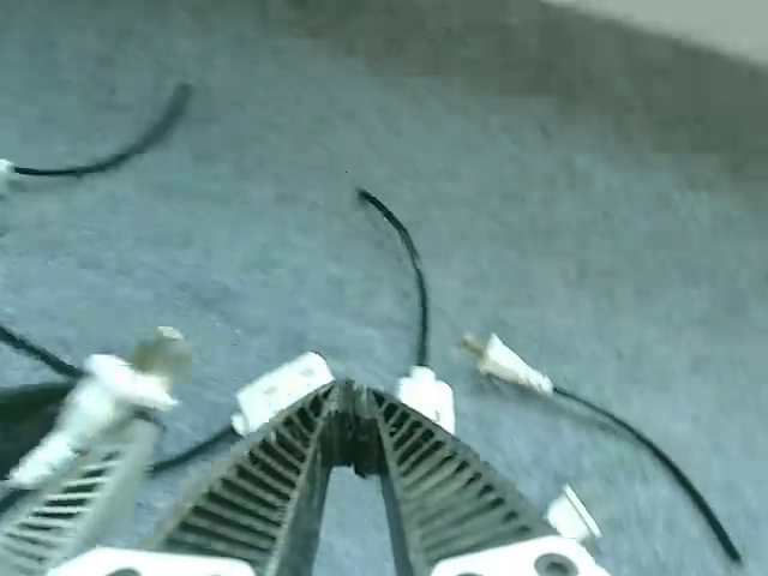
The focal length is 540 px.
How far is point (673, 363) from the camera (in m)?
0.314
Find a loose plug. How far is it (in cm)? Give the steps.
Pixel: (504, 363)
Edges: (466, 335), (536, 392)
Size in the image = √((536 − 466)² + (392 − 335)²) = 90 px
Actual size ≈ 5.0 cm
Distance = focal length × actual size ÷ size in the image = 540 × 5.0 ÷ 90 = 30.0 cm
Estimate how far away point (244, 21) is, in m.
0.374
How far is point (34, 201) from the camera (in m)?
0.330
